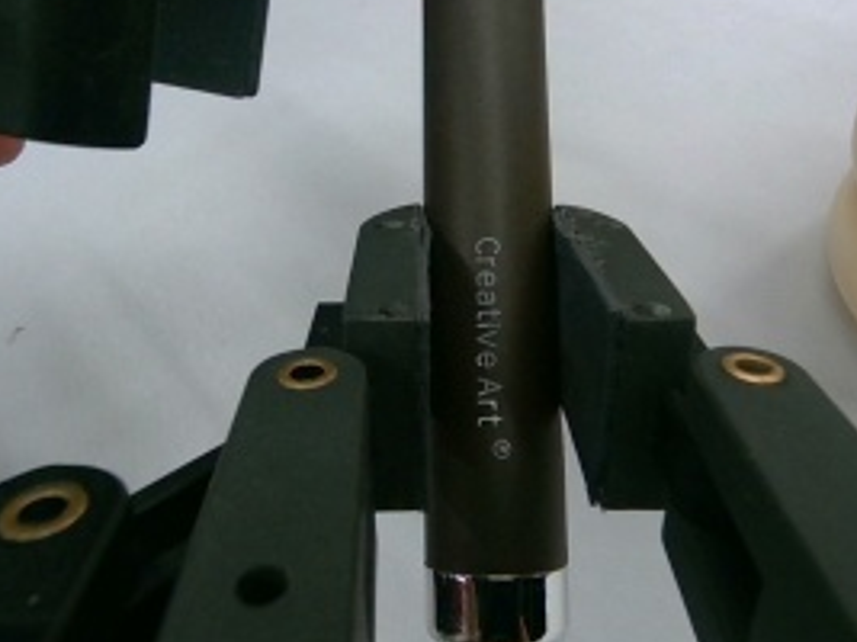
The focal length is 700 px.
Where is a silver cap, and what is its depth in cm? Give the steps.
Pixel: (499, 611)
Edge pixels: (431, 611), (563, 611)
Size in the image = 563 - 431 = 132 px
Physical size: about 1.6 cm
Distance from the camera = focal length * physical size / size in the image = 700 * 1.6 / 132 = 8.5 cm
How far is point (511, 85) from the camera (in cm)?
8.9
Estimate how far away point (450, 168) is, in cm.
8.8
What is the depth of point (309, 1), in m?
0.399
